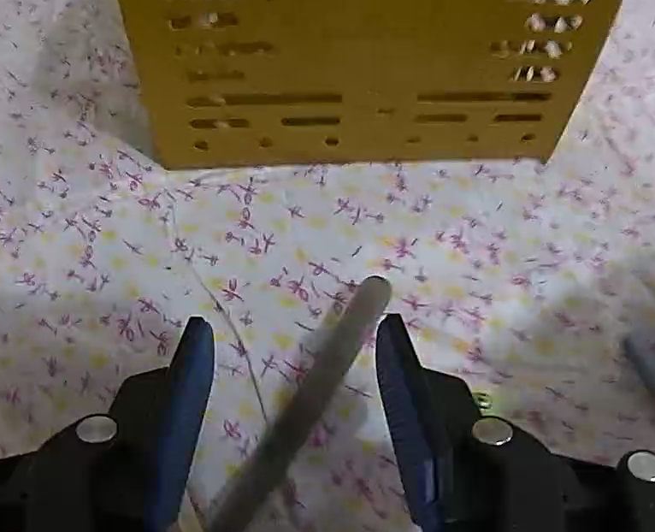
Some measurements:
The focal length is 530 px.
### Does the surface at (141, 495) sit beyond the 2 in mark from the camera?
Yes.

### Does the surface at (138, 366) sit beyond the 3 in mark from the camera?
Yes.

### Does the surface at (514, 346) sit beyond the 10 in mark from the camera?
No.

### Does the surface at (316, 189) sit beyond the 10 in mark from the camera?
No.

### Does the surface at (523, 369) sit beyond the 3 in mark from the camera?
Yes.

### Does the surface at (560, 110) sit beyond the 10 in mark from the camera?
No.

